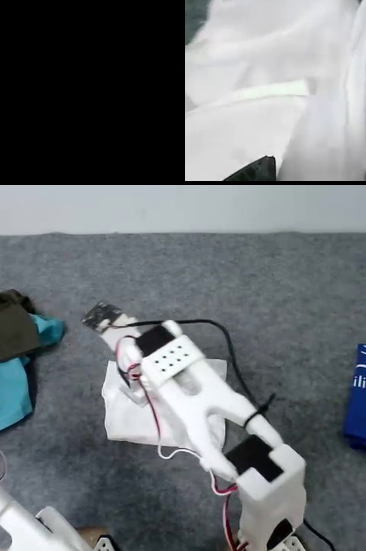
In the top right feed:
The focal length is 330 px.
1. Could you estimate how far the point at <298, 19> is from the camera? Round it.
About 15 cm
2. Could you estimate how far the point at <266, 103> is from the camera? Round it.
About 15 cm
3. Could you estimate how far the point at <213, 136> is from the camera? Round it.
About 16 cm
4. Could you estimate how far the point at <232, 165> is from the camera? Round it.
About 16 cm
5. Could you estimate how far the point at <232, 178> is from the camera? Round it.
About 11 cm
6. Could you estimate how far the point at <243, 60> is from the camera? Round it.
About 16 cm
